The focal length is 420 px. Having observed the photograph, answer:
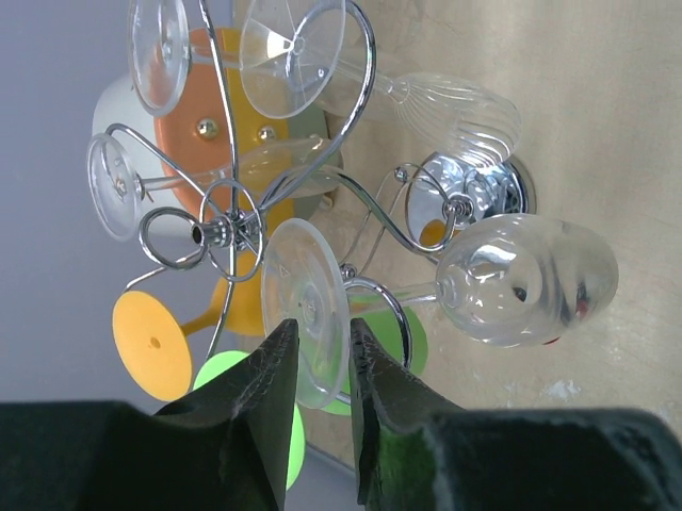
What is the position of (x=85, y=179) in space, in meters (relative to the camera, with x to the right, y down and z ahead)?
(-0.362, -0.111, 0.570)

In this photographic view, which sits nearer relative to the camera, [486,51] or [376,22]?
[486,51]

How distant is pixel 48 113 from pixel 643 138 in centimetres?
67.3

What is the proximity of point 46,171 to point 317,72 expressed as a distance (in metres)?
0.54

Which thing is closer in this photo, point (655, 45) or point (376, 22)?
point (655, 45)

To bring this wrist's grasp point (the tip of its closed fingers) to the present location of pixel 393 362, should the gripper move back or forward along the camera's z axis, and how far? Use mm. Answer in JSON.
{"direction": "back", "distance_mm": 47}

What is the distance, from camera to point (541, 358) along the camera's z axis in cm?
44.2

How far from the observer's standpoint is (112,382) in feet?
2.08

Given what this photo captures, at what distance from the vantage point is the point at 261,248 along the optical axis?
210mm

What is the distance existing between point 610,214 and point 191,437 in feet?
1.43

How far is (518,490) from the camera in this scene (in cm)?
2.9

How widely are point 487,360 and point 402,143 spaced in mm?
280

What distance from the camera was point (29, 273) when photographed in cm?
53.5

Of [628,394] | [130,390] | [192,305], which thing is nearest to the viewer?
[628,394]

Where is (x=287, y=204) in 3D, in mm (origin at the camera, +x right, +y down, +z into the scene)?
(-71, -65, 498)

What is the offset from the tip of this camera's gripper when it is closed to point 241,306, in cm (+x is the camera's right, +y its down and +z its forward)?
(-6.6, 0.8, 14.5)

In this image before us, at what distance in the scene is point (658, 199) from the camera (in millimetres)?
362

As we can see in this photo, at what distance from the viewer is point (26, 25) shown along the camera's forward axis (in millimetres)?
501

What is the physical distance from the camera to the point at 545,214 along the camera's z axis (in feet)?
1.39

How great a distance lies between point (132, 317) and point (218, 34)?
31.8cm

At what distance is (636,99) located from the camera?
36.2cm

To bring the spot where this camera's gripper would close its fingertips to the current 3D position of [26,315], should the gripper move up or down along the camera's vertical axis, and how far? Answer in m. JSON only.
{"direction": "down", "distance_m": 0.049}

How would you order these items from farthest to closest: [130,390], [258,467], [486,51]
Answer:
1. [130,390]
2. [486,51]
3. [258,467]

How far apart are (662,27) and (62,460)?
476mm

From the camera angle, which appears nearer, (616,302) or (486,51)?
(616,302)

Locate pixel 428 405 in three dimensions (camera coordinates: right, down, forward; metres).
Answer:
(0.015, 0.027, 0.076)

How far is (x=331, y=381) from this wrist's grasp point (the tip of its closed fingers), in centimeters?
2.0
